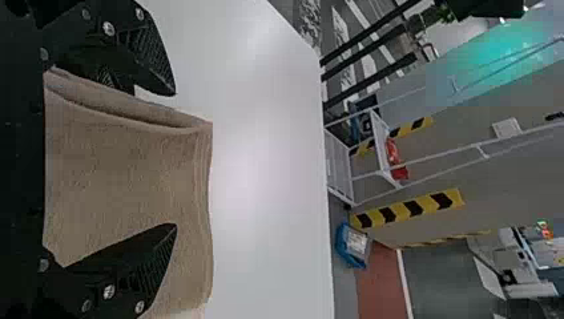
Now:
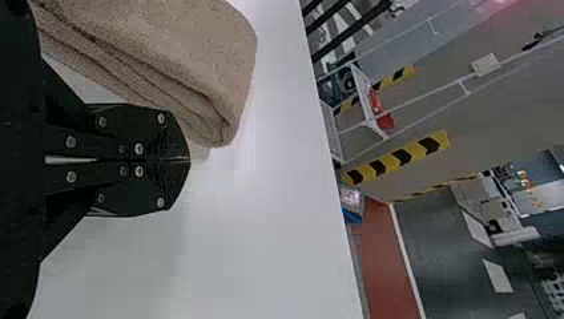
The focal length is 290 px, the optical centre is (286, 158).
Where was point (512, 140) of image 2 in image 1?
[530, 205]
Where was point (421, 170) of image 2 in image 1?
[431, 223]
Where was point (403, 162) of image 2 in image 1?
[414, 214]
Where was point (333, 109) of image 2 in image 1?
[349, 149]
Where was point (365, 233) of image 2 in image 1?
[367, 278]
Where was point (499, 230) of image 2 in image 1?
[514, 281]
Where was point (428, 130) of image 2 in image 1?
[443, 186]
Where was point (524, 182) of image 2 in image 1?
[545, 233]
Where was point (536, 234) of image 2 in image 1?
[554, 290]
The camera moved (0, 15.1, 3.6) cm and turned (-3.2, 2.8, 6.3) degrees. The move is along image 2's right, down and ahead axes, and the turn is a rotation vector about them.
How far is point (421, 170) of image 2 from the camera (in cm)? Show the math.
Same point in image 1: (431, 223)
Lens distortion: small
Without the rotation = (431, 223) rotated by (3.2, -2.8, -6.3) degrees = (418, 190)
Parallax in y = 190 - 170 = 20 px
Pixels from centre = 190 - 158 = 32 px
Depth = (focal length * move down - pixels from centre * move ahead) / parallax = (290 * 15.1 - 32 * 3.6) / 20 = (4379 - 115.2) / 20 = 4263.8 / 20 = 213.2 cm
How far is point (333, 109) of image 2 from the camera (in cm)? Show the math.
Same point in image 1: (349, 149)
Lens distortion: small
Without the rotation = (349, 149) rotated by (3.2, -2.8, -6.3) degrees = (332, 127)
Parallax in y = 127 - 109 = 18 px
Pixels from centre = 127 - 158 = -31 px
Depth = (focal length * move down - pixels from centre * move ahead) / parallax = (290 * 15.1 - (-31) * 3.6) / 18 = (4379 - (-111.6)) / 18 = 4490.6 / 18 = 249.5 cm
